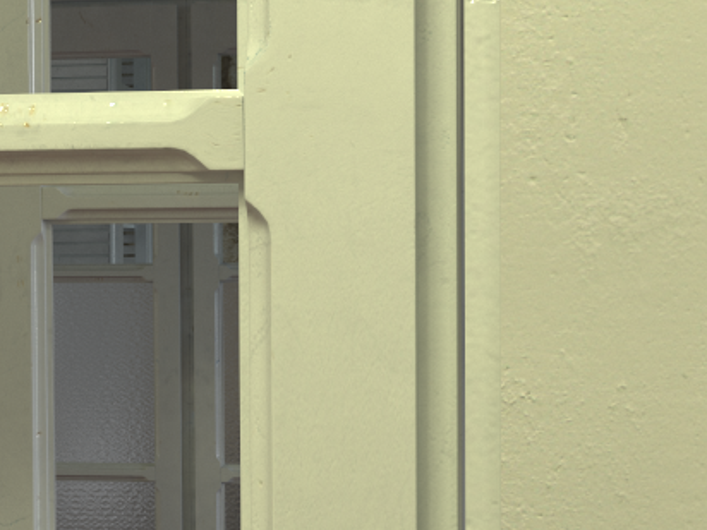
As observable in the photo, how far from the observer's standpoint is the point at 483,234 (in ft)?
2.21

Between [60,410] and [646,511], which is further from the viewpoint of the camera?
[60,410]

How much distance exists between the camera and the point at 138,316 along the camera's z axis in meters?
3.11

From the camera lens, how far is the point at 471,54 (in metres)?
0.67

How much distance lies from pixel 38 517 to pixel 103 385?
5.09 feet

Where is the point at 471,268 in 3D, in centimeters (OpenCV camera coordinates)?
(5, 0, 68)

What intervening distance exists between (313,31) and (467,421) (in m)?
0.19

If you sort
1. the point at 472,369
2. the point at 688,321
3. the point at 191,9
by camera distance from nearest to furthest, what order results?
the point at 688,321
the point at 472,369
the point at 191,9

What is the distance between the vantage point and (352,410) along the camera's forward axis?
68 cm

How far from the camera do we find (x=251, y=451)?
69 centimetres

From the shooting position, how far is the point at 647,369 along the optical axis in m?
0.63

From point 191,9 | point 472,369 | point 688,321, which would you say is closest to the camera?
point 688,321

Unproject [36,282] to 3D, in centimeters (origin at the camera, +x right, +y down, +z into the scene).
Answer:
(-33, 2, 157)

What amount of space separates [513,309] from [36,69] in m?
1.04

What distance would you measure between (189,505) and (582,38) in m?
2.59

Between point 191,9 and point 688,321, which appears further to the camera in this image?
point 191,9

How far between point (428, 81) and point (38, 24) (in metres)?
0.96

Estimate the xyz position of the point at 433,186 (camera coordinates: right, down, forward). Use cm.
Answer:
(4, -4, 70)

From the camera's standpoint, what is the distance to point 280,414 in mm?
683

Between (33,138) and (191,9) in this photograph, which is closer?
(33,138)

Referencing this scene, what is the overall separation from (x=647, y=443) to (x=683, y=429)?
0.05ft

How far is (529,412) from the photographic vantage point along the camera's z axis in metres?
0.63

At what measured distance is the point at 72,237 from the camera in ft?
10.2
